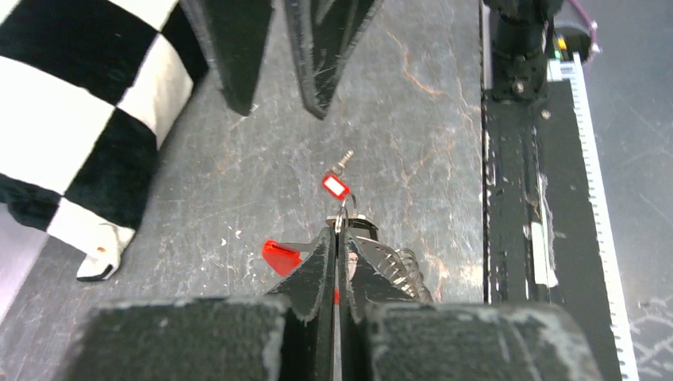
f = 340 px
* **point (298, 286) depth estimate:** 8.5 centimetres
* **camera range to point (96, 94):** 47.3 centimetres
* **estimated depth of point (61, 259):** 55.5 centimetres
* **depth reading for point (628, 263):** 35.4 centimetres
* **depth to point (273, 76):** 63.1 centimetres
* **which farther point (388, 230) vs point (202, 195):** point (202, 195)
